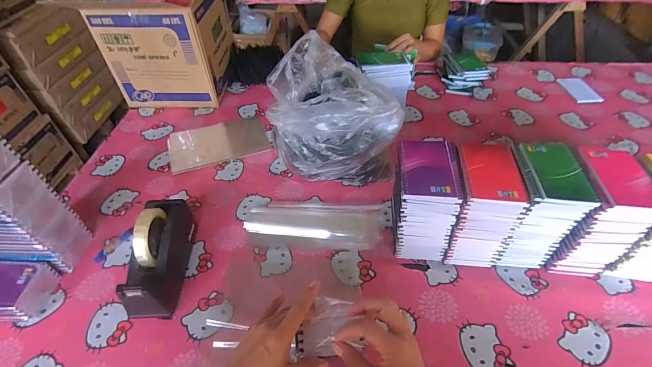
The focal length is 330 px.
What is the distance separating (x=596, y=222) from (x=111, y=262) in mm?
882

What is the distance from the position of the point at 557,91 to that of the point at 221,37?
3.654ft

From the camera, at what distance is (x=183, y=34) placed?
2.962 ft

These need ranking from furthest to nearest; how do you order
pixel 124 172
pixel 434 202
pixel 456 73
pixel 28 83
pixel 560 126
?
pixel 28 83 > pixel 456 73 > pixel 560 126 > pixel 124 172 > pixel 434 202

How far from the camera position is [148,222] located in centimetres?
58.8

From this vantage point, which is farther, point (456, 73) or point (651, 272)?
point (456, 73)

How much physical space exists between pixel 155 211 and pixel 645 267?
902mm

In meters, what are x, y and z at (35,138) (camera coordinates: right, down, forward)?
(-1.651, -0.257, 1.904)

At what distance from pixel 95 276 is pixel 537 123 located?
3.887 feet

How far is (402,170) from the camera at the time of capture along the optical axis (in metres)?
0.546

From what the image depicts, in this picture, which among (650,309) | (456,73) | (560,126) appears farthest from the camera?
(456,73)

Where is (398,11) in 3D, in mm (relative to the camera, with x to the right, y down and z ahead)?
(262, -618, 1202)

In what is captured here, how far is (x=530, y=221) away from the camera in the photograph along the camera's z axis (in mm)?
559

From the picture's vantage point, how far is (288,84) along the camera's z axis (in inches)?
30.50

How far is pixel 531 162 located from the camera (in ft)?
1.830

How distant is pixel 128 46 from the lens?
3.068ft

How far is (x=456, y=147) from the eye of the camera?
1.920 ft

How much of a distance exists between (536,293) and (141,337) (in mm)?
708

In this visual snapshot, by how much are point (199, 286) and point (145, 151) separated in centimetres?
47.7

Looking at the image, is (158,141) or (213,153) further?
(213,153)

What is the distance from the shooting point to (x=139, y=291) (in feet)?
1.794

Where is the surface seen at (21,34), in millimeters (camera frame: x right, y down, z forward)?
(-1658, -811, 1822)

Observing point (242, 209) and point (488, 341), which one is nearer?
point (488, 341)
